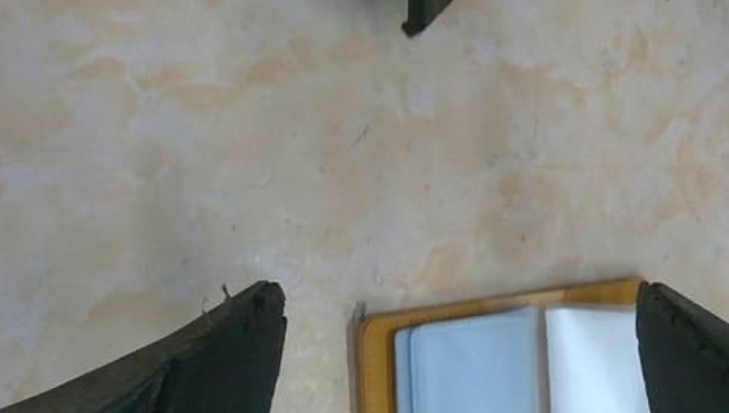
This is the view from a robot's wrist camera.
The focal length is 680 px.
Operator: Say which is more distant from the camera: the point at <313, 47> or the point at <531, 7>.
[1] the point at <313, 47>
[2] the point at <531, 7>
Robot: [2]
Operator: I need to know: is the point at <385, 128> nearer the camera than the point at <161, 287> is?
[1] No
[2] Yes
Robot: [1]
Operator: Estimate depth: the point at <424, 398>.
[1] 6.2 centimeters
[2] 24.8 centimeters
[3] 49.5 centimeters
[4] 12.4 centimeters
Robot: [2]
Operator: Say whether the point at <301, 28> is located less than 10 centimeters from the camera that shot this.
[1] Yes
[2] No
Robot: [2]
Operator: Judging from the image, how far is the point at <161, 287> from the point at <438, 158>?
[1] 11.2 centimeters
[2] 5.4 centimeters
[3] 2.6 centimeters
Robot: [1]
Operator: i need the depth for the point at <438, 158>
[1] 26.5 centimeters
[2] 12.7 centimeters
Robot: [1]
